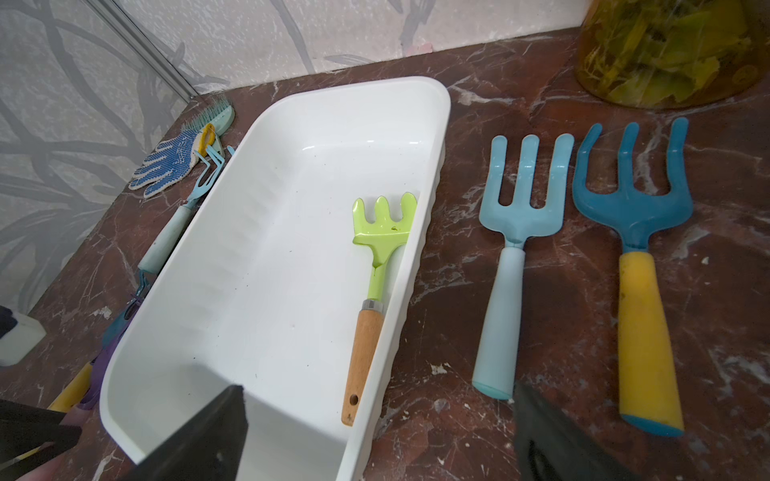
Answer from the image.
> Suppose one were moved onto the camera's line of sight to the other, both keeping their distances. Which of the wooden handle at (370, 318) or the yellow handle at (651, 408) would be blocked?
the wooden handle
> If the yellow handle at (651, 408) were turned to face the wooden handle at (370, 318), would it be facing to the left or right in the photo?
left
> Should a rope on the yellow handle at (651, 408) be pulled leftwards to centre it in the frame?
yes
